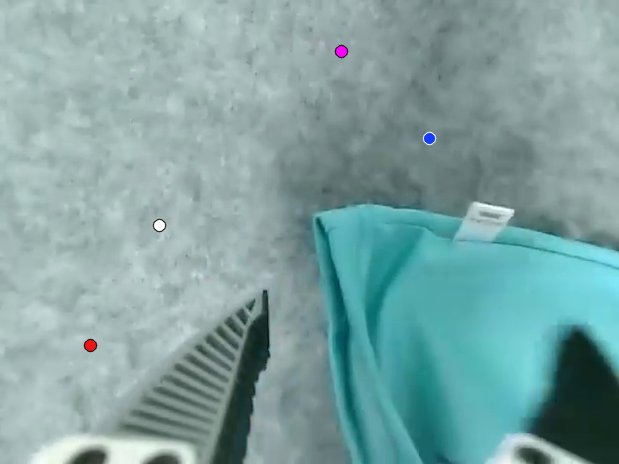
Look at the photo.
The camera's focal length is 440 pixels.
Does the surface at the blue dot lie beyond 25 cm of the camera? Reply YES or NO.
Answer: NO
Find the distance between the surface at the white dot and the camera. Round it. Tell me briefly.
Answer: 16 cm, roughly.
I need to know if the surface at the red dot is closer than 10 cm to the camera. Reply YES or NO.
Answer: NO
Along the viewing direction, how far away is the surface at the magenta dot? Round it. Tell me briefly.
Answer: 15 cm, roughly.
